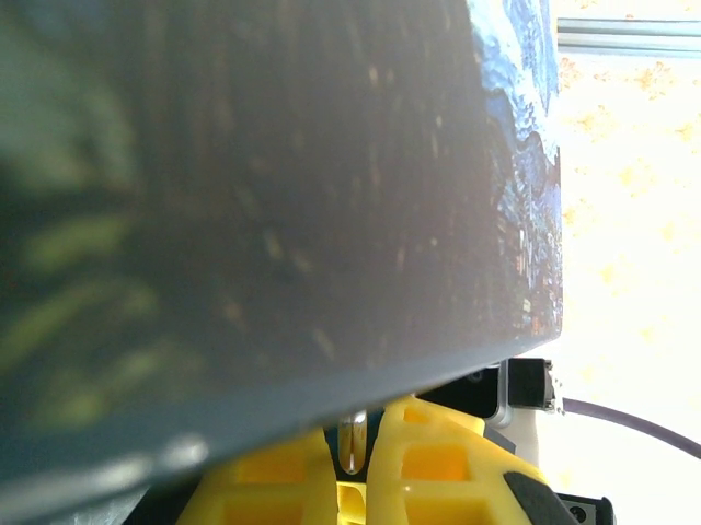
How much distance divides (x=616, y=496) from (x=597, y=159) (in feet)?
1.51

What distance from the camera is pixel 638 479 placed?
21.82 inches

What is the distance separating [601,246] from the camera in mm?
601

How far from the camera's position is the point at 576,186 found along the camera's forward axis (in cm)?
62.1

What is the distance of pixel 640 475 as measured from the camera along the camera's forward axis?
554 millimetres

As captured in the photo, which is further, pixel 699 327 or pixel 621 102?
pixel 621 102

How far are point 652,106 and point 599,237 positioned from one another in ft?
0.66

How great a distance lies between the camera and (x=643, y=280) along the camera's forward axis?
581 mm

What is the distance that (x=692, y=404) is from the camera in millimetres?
548

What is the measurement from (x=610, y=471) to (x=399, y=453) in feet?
2.12

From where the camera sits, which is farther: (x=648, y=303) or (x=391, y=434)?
(x=648, y=303)

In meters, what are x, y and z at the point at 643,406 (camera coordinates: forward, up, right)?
(0.562, -0.188, 0.393)

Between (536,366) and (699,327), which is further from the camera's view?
(699,327)

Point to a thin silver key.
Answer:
(353,447)

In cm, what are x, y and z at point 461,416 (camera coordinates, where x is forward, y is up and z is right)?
(12.7, -4.5, 3.5)

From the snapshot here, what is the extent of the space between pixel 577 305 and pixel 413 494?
0.63 meters

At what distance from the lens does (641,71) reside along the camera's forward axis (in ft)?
2.02

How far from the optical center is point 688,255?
1.870ft
